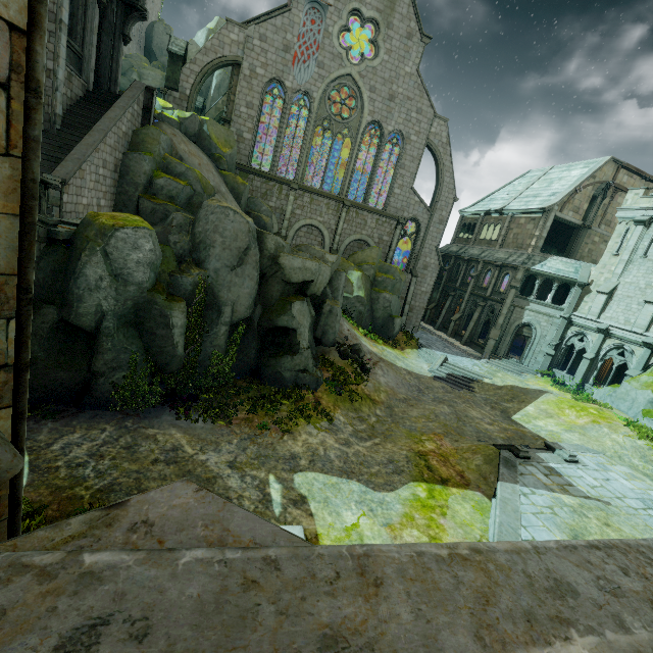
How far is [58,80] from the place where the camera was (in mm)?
13648

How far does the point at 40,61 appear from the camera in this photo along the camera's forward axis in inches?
98.7

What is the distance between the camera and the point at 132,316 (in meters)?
12.0

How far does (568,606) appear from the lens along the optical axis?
1.86 meters

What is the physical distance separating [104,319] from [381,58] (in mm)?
29750

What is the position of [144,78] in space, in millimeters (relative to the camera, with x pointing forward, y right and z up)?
(40750, -22731, 31008)

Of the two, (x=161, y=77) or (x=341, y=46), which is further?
(x=161, y=77)

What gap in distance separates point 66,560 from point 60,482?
9.68 m

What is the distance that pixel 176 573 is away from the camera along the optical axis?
147cm

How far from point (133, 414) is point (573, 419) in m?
24.0

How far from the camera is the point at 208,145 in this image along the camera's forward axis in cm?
2297

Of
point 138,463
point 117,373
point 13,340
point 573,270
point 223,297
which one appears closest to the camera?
point 13,340

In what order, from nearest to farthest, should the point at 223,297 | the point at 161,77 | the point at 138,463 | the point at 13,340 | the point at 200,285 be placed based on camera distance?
the point at 13,340, the point at 138,463, the point at 200,285, the point at 223,297, the point at 161,77

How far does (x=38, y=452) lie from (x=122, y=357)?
3610 millimetres

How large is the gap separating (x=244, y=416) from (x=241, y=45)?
89.2 ft

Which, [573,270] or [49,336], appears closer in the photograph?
[49,336]

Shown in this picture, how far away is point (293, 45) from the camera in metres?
25.4

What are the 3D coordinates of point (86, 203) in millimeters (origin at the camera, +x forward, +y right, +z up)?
(13688, -10073, 5154)

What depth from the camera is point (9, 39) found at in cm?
238

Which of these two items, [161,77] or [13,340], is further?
[161,77]

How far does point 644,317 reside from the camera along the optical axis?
77.1 ft

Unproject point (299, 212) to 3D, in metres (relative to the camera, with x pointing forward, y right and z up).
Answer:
(29.02, -2.40, 10.11)

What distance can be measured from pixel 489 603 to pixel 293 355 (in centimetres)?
1489
